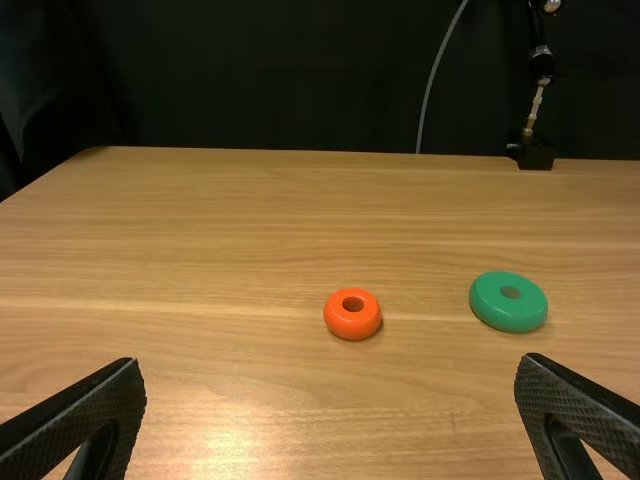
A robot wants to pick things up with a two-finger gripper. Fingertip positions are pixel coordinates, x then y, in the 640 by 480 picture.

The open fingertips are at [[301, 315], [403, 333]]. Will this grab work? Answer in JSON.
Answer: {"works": true}

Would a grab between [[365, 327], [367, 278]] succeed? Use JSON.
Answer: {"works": false, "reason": "finger_hits_object"}

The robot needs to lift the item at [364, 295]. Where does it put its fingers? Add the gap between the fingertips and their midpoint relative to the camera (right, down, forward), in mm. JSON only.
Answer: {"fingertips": [[310, 316], [393, 324]], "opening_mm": 63, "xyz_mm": [22, 63, 300]}

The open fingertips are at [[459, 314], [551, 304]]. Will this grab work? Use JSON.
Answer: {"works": true}

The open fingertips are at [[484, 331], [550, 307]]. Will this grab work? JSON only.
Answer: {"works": true}

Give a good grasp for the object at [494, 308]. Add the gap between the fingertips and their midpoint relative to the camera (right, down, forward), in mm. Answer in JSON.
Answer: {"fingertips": [[456, 288], [559, 326]], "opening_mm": 80, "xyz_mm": [147, 55, 314]}

